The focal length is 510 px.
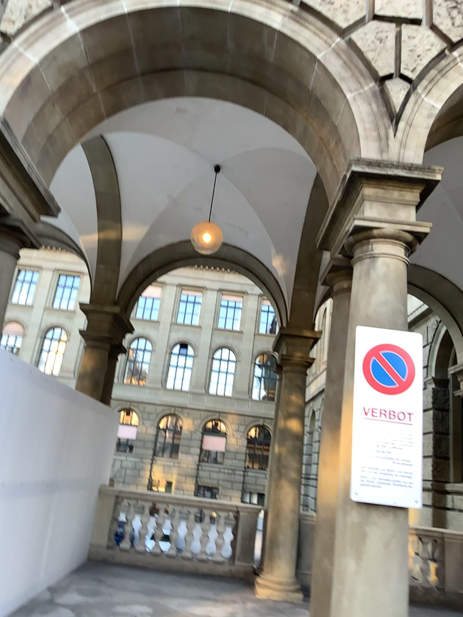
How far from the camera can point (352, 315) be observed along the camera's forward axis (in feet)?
11.6

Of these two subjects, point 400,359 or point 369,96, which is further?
point 369,96

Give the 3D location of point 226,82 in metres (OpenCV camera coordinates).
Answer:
(-0.04, -2.02, 4.72)

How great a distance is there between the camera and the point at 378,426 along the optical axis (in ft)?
9.77

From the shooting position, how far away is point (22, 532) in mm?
4398

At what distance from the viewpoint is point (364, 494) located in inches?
113

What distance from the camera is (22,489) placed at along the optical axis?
14.4 ft

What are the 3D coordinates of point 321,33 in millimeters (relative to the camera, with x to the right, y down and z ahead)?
(673, -2005, 3832)

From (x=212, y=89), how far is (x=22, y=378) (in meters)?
3.13

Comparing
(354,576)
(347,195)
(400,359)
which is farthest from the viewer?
(347,195)

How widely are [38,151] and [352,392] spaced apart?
326cm

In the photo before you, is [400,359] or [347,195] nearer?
[400,359]

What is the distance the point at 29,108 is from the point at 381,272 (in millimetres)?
2884

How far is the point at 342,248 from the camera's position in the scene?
3883mm

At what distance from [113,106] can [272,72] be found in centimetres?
155

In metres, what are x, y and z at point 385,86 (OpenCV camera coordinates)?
(1.12, -1.55, 3.70)

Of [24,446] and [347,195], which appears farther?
[24,446]

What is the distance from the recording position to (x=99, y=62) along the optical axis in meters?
4.31

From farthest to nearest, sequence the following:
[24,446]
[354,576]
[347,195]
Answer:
[24,446] > [347,195] > [354,576]

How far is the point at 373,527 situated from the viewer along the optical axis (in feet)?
9.13

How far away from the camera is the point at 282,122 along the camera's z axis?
4809 mm

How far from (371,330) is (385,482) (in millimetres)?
884

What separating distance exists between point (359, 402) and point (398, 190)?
1461 mm
